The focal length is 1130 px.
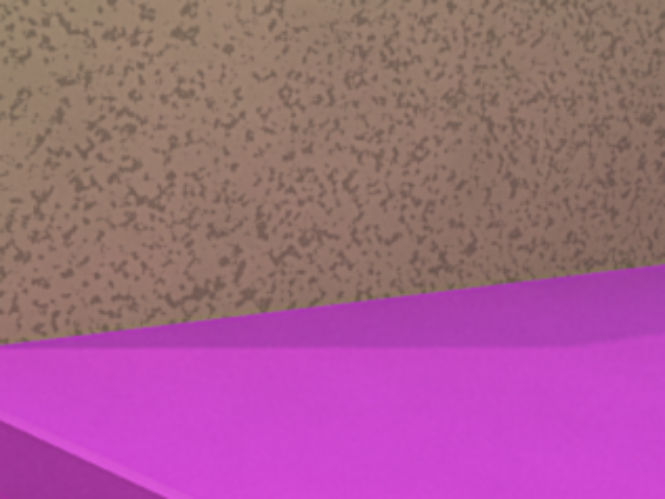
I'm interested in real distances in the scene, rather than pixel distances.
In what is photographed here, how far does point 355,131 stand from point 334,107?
16 millimetres

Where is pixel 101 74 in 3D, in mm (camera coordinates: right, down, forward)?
(-91, -69, 438)

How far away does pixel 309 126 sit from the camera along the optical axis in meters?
0.493

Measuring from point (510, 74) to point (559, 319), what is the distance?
126mm

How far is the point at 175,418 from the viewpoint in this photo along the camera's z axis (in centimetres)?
36.0

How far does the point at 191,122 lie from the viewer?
46.2 cm

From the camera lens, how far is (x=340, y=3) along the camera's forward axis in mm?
491

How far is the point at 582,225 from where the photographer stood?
1.937 feet

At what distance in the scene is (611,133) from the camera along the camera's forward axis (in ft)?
1.938

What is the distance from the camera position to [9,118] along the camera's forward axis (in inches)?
16.60

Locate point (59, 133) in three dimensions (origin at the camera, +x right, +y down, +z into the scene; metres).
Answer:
(-0.106, -0.045, 0.433)

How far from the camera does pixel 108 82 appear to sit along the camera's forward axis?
0.440 metres

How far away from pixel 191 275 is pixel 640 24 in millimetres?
280

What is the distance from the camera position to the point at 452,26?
1.722 feet

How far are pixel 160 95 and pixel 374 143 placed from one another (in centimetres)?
10.8

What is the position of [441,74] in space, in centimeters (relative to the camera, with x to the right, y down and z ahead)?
(5.1, -8.2, 52.6)
